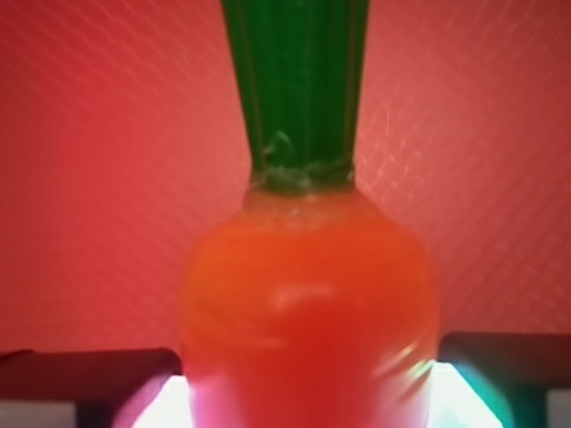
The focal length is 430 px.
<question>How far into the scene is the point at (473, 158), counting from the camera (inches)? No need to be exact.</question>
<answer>8 inches</answer>
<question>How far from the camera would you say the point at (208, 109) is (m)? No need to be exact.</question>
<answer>0.20 meters</answer>
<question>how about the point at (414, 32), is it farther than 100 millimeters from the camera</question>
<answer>yes</answer>
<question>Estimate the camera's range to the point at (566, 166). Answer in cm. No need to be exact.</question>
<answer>19 centimeters</answer>
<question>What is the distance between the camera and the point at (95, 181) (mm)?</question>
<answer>205 millimeters</answer>
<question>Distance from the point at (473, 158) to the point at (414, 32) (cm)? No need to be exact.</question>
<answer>6 centimeters</answer>
